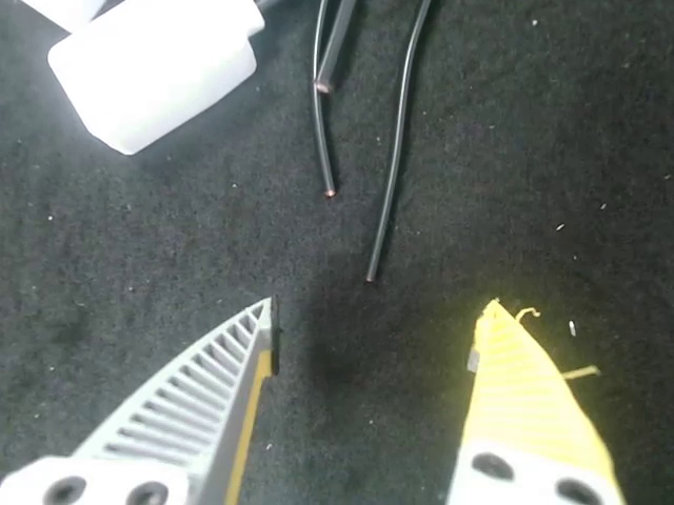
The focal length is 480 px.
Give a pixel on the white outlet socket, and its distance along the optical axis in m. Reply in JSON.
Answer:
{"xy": [159, 68], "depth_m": 0.126}

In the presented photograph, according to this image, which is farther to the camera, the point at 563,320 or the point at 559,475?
the point at 563,320

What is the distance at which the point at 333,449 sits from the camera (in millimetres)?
137

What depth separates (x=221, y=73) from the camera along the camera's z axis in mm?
133

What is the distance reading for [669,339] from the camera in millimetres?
133

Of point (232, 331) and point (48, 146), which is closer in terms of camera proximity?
point (232, 331)

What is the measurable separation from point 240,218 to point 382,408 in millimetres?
70

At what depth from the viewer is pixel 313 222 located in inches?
5.68

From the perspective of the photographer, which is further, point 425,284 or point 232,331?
point 425,284

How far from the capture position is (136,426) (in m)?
0.08

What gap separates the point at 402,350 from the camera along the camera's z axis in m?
0.14

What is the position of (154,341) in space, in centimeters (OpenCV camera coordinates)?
(-5.2, 2.9, 14.5)

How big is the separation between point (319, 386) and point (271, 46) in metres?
0.10

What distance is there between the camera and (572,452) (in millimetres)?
78

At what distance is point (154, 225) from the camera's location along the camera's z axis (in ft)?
0.49

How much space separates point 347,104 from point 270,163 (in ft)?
0.10

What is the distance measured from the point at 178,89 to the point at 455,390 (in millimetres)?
113

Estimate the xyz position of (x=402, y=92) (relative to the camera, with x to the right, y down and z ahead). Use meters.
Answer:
(0.023, -0.047, 0.144)
